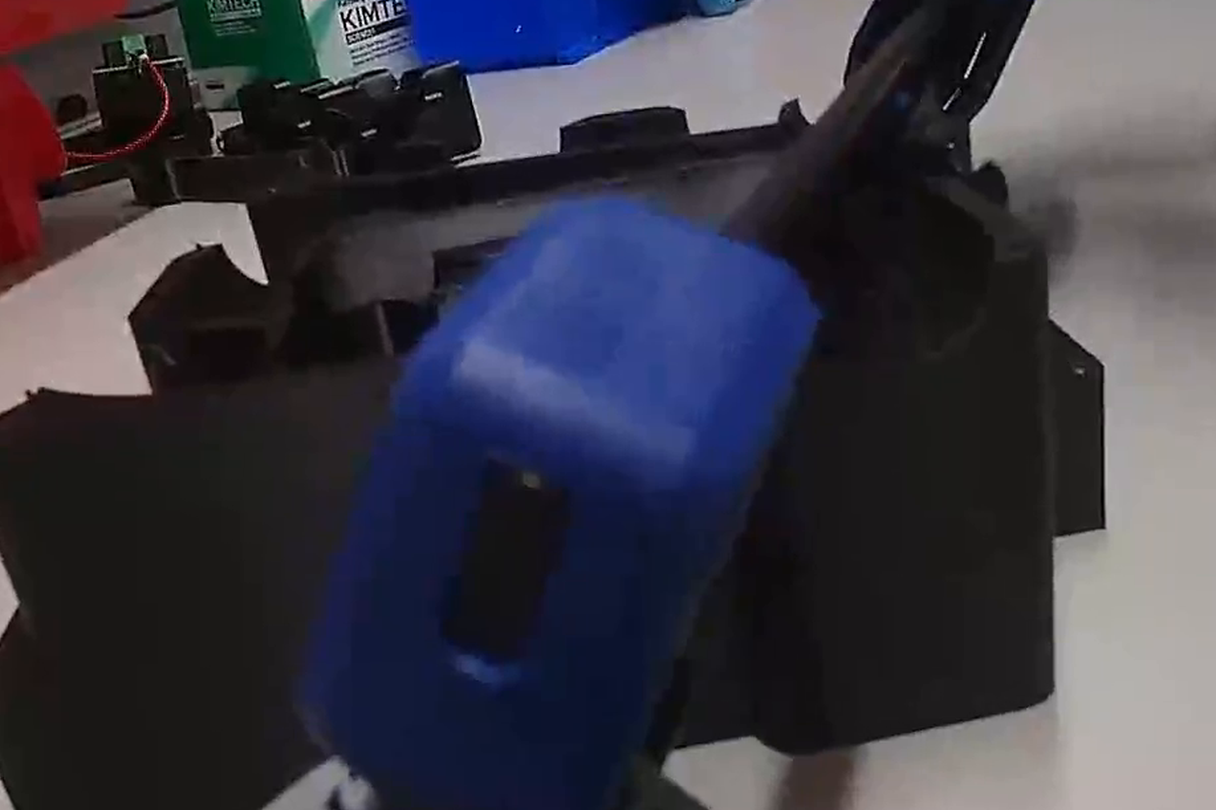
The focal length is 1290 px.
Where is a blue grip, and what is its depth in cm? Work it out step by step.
Pixel: (584, 420)
Edge pixels: (377, 446), (708, 582)
Size in the image = √((708 - 377)² + (582 - 446)²) = 358 px
Physical size ≈ 2.5 cm
Depth = focal length · physical size / size in the image = 1290 · 2.5 / 358 = 9.0 cm
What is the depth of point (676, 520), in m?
0.085
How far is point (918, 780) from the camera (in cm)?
14.8
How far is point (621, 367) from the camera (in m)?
0.088
